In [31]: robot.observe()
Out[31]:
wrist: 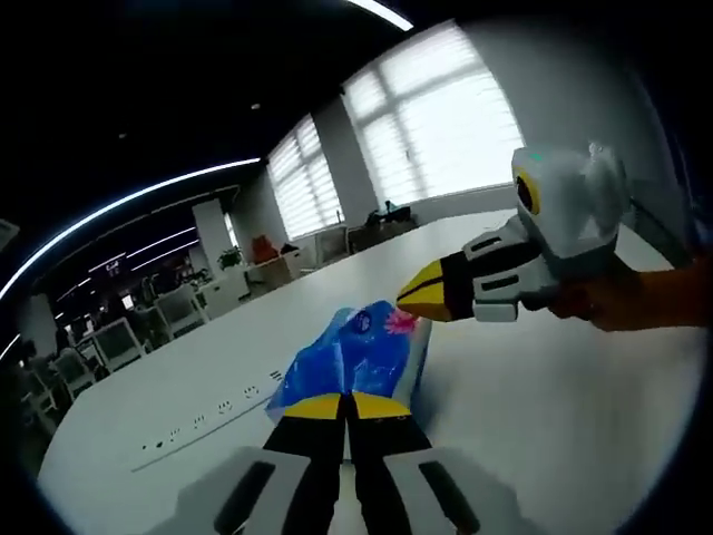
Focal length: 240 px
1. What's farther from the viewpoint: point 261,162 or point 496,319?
Point 261,162
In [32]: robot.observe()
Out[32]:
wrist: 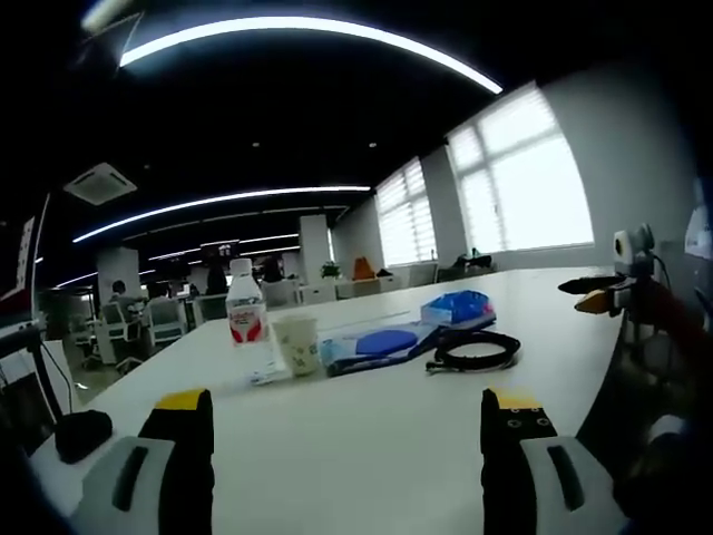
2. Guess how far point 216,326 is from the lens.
0.92 meters
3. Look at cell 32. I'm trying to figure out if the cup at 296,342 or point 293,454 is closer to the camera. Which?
Point 293,454
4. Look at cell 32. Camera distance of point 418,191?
3.59 meters
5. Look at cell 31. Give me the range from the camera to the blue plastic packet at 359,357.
0.15 meters
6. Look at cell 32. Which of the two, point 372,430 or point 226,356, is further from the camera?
Point 226,356
